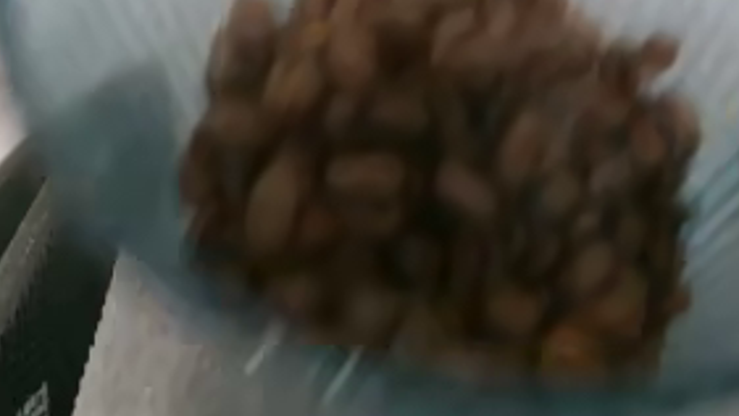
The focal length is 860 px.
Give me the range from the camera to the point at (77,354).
around 10.1 centimeters
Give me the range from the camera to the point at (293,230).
around 10.5 centimeters
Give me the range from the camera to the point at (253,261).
around 10.6 centimeters
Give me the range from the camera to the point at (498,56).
around 11.2 centimeters
